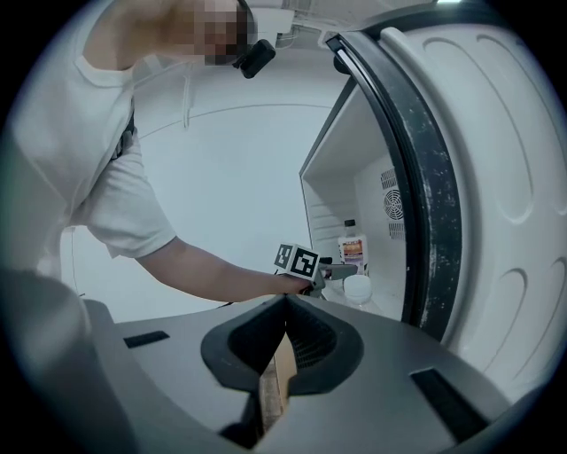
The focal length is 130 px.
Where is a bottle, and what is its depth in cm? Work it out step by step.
Location: (353, 245)
Opposite edges: (339, 248), (367, 248)
Apparent size = 367 − 339 = 28 px
True size ≈ 7.7 cm
Distance = focal length × true size / apparent size = 130 × 7.7 / 28 = 35.8 cm
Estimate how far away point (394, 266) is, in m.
0.329
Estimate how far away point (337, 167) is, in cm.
37.8
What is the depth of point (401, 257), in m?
0.301
